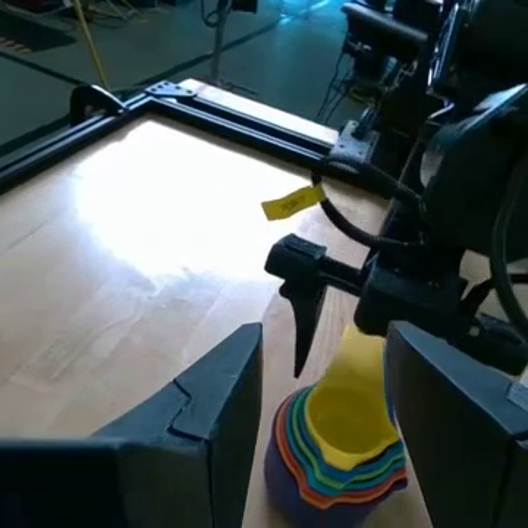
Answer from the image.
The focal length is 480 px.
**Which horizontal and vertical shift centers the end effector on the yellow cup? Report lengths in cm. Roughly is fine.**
Right by 3 cm / down by 14 cm.

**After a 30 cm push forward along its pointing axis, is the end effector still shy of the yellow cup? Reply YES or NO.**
NO.

